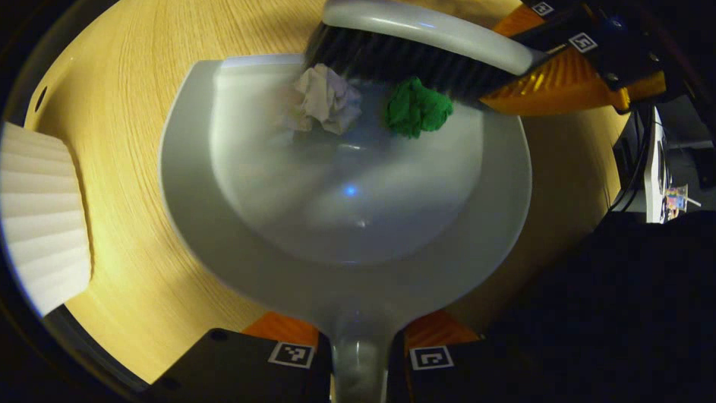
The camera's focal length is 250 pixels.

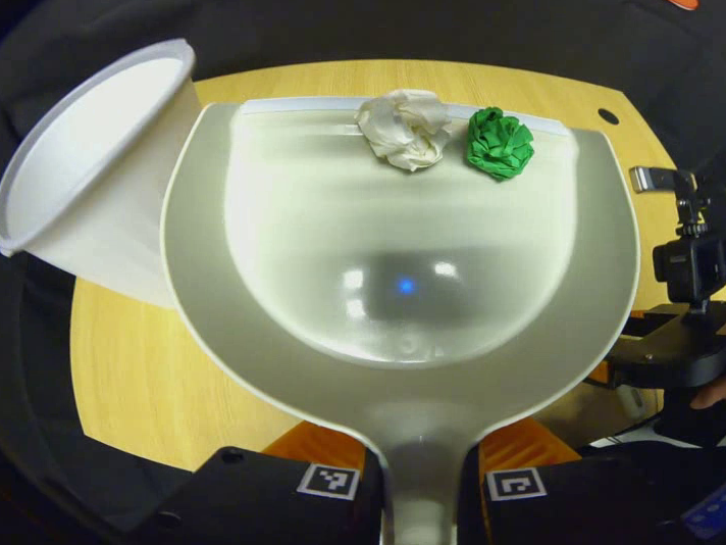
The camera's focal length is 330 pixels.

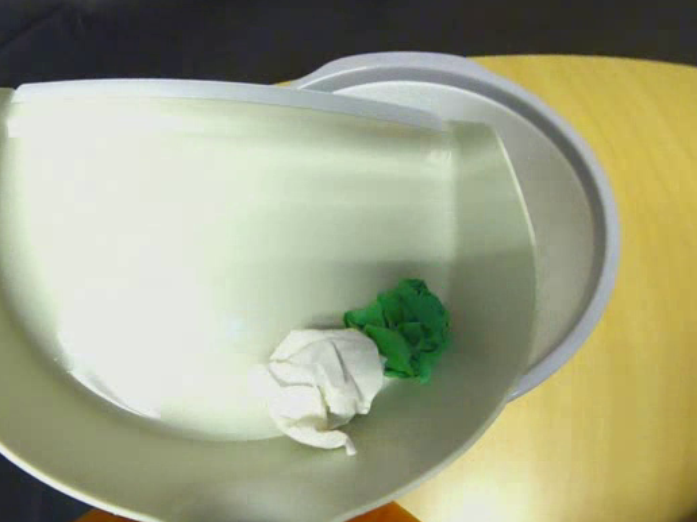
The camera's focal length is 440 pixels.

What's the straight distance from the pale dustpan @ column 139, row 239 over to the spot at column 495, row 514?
approx. 37.9 cm
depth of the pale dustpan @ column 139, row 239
approx. 14.0 cm
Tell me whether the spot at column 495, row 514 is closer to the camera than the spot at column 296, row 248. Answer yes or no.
no
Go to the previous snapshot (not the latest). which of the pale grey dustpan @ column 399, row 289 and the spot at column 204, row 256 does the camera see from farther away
the pale grey dustpan @ column 399, row 289
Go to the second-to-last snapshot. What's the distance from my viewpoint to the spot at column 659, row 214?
approx. 39.4 cm
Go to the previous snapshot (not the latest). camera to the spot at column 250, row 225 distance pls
approx. 16.2 cm
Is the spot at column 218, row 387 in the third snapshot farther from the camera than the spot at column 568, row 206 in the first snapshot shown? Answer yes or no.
no
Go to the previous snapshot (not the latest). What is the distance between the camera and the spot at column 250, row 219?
approx. 16.2 cm
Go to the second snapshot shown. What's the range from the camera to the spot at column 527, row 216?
approx. 15.8 cm
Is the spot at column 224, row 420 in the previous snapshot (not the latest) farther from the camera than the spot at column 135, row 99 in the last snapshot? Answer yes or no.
yes
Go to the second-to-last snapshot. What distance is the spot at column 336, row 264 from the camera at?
approx. 16.2 cm
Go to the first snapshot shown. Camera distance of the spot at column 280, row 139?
approx. 15.4 cm
